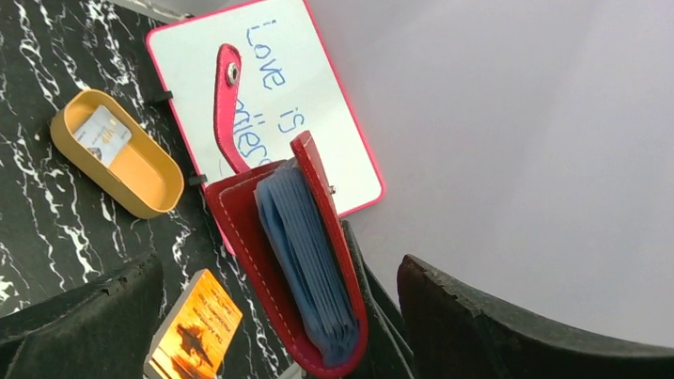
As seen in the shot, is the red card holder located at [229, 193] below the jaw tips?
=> No.
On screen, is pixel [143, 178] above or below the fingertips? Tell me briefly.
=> Pixel [143, 178] appears above the fingertips in the image.
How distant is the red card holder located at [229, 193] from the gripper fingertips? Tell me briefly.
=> It measures 0.034 m.
